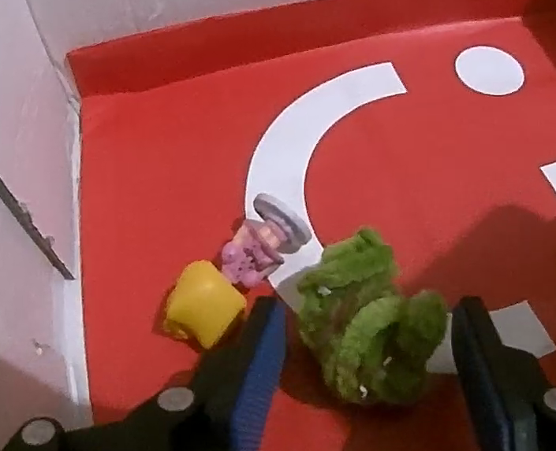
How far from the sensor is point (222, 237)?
15.9 centimetres

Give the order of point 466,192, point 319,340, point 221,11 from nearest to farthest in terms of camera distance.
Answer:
point 319,340 → point 466,192 → point 221,11

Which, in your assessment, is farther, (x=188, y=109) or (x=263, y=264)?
(x=188, y=109)

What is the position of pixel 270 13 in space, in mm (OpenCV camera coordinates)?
(-5, -87, 186)

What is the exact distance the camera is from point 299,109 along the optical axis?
0.187 meters

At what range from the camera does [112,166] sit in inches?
7.07

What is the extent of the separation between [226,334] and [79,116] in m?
0.120

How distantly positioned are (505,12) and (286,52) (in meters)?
0.114

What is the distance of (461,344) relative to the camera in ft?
0.337

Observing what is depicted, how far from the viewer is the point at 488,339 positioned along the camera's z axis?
9.5 centimetres

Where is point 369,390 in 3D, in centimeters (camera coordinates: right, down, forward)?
(2.0, 3.9, 10.7)

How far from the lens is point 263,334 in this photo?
0.107 m

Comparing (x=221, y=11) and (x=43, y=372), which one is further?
(x=221, y=11)

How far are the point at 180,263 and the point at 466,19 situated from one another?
17.3 cm

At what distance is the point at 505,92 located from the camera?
0.185 m

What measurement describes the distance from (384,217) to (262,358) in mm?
74

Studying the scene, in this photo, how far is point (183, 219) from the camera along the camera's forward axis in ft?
0.539

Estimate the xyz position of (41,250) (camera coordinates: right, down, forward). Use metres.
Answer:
(-0.077, 0.009, 0.144)

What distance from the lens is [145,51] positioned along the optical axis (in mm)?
185

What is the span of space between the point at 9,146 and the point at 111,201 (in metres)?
0.050

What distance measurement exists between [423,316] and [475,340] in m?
0.013

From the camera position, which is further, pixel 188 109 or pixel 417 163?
pixel 188 109

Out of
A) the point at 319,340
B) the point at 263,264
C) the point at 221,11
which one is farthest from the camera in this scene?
the point at 221,11
